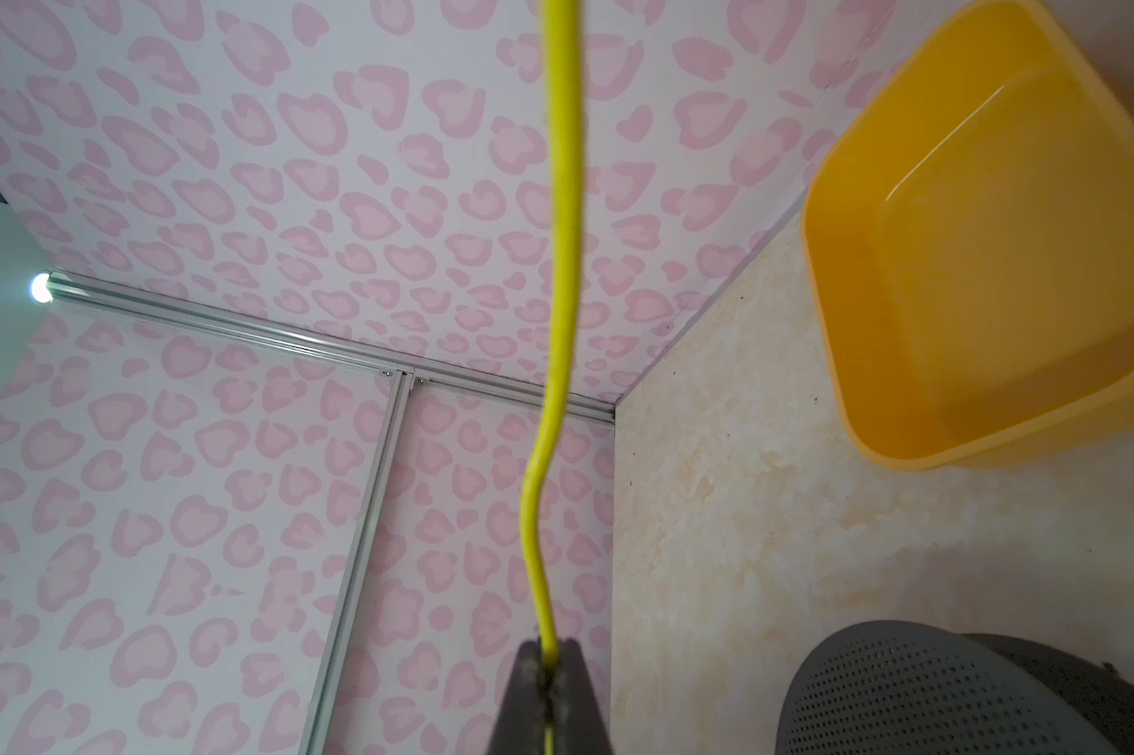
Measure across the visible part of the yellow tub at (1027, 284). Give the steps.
Real span ≈ 24.1 cm
Edges: (865, 111), (1108, 434)
Apparent span = √((1108 − 865)² + (434 − 111)²) = 404 px
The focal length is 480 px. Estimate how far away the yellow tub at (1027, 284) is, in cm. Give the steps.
Distance = focal length × real span / apparent span = 480 × 24.1 / 404 = 28.6 cm
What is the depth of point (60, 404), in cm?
72.7
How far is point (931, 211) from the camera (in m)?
0.34
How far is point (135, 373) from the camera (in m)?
0.77
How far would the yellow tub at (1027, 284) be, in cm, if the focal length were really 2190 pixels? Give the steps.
Distance = focal length × real span / apparent span = 2190 × 24.1 / 404 = 130.6 cm
